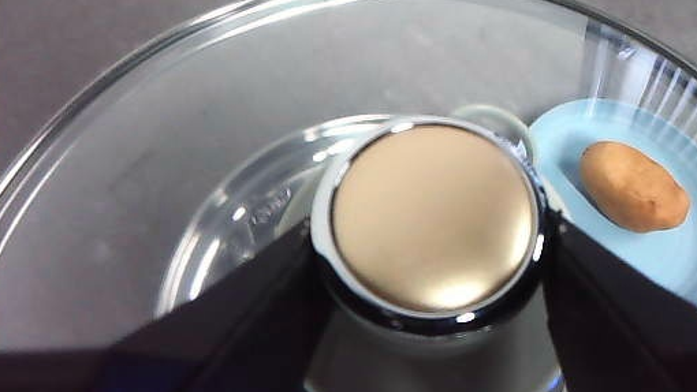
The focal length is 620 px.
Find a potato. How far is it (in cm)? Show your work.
Position in the image: (630, 186)
Endpoints: (582, 157), (681, 223)
Apparent span = √((681 - 582)² + (223 - 157)²) = 119 px
True span ≈ 9.2 cm
Depth = focal length × true span / apparent span = 620 × 9.2 / 119 = 47.9 cm
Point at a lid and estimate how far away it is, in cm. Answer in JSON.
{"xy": [183, 161], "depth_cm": 48.4}
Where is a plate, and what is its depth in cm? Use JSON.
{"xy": [690, 260], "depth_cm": 52.6}
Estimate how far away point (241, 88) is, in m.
0.518
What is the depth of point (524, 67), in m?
0.596
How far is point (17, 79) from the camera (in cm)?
51.5
